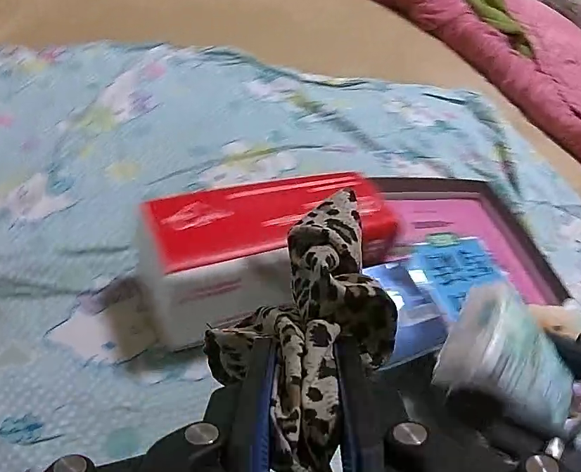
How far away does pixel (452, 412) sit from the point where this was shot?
Approximately 15.2 cm.
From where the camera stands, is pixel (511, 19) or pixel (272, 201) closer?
Looks like pixel (272, 201).
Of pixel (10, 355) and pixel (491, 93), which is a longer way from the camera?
I think pixel (491, 93).
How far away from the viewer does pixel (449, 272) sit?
41.5 cm from the camera.
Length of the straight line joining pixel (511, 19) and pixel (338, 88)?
Just about 78.2 cm.
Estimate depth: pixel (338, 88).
Estimated at 62.2 cm.
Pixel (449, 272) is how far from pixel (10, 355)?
That's roughly 39.4 cm.
